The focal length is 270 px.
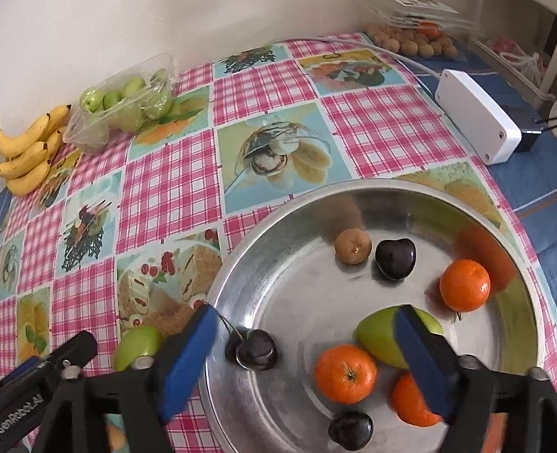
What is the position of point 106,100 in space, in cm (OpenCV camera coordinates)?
(-28.9, -20.9, 34.5)

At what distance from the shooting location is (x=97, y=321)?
209 millimetres

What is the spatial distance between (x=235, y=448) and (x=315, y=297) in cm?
11.8

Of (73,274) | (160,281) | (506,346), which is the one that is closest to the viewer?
(506,346)

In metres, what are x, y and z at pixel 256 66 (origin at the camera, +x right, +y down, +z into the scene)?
(-0.037, -0.238, 0.351)

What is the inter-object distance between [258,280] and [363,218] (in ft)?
0.292

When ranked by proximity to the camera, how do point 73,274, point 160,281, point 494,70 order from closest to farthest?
point 160,281, point 73,274, point 494,70

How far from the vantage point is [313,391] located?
15.5cm

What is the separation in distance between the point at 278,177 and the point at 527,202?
0.252 meters

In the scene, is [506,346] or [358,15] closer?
[506,346]

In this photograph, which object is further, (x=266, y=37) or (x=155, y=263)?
(x=266, y=37)

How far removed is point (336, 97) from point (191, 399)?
32.7 cm

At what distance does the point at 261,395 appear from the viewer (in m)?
0.157

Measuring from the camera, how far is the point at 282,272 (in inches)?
7.60

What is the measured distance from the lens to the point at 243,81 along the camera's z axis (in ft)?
1.101

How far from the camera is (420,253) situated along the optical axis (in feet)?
0.596

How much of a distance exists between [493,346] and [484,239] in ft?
0.267

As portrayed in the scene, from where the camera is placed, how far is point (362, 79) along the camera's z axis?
288 millimetres

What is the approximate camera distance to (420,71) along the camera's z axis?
0.938ft

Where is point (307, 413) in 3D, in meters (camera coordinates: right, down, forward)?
(0.016, 0.125, 0.148)

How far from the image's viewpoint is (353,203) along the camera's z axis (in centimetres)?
18.8

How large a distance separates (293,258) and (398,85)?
0.830 ft
